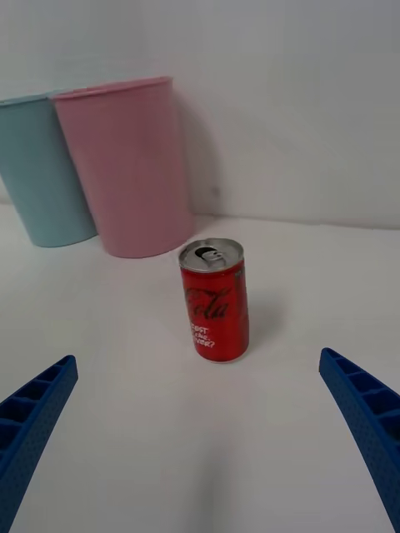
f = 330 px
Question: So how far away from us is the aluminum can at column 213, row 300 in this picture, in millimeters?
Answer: 256

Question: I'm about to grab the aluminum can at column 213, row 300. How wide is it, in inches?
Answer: 2.0

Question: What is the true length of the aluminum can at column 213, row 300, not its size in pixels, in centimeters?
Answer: 11.0

